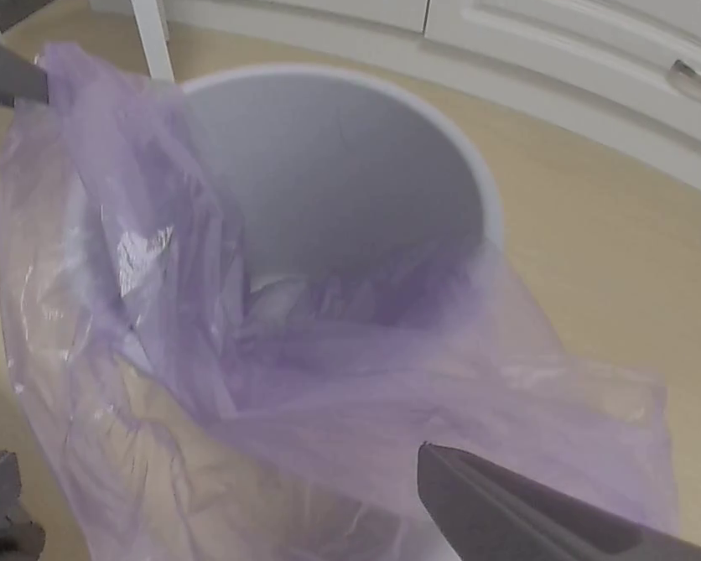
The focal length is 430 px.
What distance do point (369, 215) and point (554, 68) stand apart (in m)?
0.446

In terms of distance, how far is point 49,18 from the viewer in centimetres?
79.0

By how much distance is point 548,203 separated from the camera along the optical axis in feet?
1.878

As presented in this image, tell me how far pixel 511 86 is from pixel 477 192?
0.514 metres

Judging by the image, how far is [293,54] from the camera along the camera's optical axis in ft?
2.361

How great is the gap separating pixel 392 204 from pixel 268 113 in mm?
109

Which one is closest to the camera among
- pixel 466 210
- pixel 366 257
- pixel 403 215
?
pixel 466 210

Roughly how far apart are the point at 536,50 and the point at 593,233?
0.258 m

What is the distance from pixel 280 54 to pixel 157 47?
0.359 metres

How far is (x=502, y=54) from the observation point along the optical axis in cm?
59.6

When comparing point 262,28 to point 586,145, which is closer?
point 586,145

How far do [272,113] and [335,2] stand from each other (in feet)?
1.515

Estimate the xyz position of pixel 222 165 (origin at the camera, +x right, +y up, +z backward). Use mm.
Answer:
(-93, 86, -309)

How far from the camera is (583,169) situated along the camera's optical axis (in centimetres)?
61.6

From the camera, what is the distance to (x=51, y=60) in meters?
0.182

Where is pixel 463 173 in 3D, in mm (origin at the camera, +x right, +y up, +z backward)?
(64, 58, -245)

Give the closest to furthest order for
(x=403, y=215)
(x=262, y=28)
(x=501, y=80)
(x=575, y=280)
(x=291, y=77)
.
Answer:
(x=291, y=77)
(x=403, y=215)
(x=575, y=280)
(x=501, y=80)
(x=262, y=28)

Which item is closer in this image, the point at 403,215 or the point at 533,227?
the point at 403,215

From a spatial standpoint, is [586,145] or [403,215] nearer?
[403,215]

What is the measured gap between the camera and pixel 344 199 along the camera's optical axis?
1.134ft

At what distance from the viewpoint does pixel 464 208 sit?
0.795 feet

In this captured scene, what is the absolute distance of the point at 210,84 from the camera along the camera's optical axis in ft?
0.853

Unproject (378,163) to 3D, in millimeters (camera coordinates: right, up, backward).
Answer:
(22, 81, -304)
